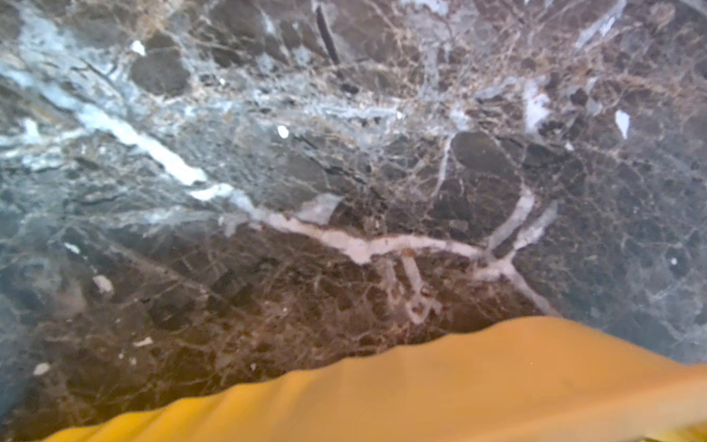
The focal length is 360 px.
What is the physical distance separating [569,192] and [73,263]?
5.93 inches

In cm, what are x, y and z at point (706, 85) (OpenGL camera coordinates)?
(11.9, 4.3, -10.9)

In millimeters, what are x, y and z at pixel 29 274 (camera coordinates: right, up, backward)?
(-90, -14, -109)

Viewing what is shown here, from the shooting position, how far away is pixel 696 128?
0.11 metres

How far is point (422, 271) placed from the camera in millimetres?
111

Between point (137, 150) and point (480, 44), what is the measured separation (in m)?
0.11

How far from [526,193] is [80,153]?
0.437 feet

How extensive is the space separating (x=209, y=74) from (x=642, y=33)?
0.14 m

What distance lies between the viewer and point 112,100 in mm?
106

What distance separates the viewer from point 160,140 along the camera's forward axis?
10.7 cm

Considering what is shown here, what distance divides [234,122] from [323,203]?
0.112ft

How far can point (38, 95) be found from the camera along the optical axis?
0.347 ft

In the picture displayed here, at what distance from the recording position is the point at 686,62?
0.354 feet

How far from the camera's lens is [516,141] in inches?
4.28

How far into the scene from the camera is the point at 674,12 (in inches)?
4.21

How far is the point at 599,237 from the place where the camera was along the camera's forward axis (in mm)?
111

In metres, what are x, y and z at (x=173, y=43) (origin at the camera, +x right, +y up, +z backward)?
(-0.052, 0.048, -0.105)

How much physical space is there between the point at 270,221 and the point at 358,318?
38mm
